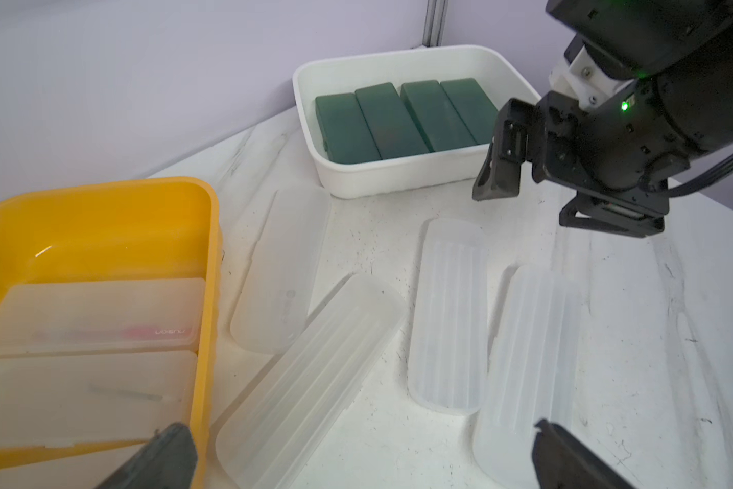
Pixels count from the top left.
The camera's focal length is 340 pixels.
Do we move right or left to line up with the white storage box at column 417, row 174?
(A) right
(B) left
A
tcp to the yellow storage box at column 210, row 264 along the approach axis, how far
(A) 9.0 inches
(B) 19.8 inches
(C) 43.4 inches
A
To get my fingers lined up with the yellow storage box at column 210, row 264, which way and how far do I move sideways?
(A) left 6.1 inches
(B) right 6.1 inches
A
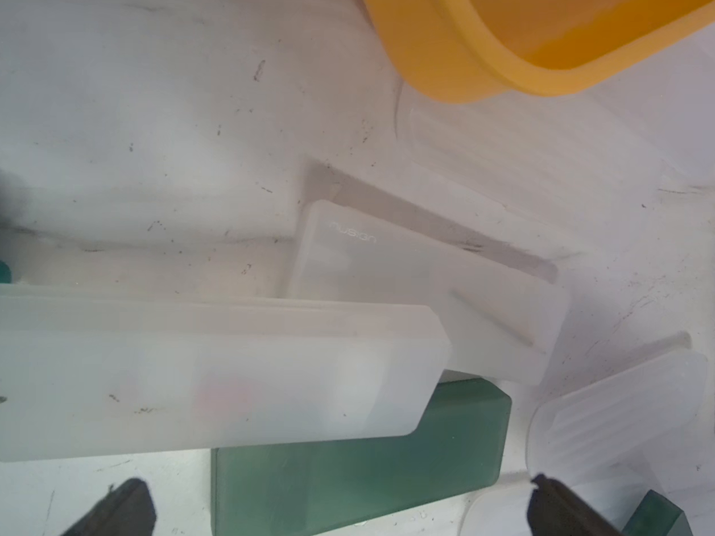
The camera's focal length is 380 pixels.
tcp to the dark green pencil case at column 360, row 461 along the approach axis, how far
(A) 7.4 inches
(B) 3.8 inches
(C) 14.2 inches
B
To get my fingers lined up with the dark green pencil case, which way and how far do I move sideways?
right 0.3 inches
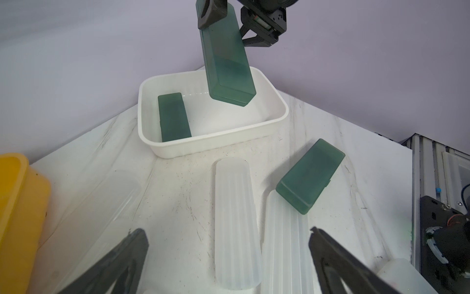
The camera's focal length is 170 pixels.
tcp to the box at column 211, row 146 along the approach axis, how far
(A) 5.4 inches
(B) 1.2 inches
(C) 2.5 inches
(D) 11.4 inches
D
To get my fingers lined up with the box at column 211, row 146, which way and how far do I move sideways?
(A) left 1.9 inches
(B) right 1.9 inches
A
